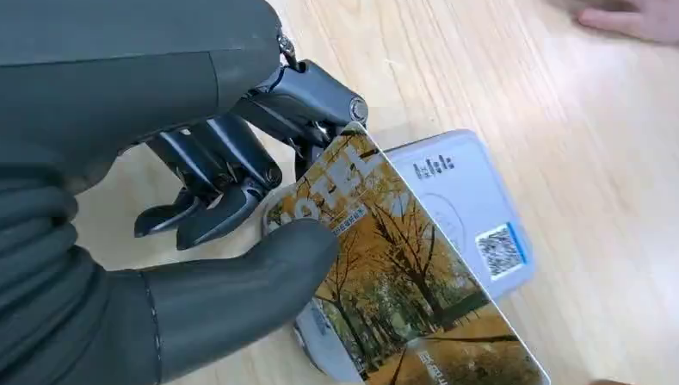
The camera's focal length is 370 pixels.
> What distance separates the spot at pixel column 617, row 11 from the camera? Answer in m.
From where the picture was taken, the spot at pixel column 617, row 11 is about 0.303 m away.
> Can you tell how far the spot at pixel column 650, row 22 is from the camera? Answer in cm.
From the lens, the spot at pixel column 650, row 22 is about 29.1 cm away.
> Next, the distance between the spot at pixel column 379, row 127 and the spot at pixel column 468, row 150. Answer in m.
The vector from the spot at pixel column 379, row 127 to the spot at pixel column 468, row 150 has a length of 0.052 m.
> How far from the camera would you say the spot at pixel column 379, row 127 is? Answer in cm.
The spot at pixel column 379, row 127 lies at roughly 21.6 cm from the camera.
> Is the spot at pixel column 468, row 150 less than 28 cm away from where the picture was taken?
yes
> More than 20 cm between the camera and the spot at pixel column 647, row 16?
yes
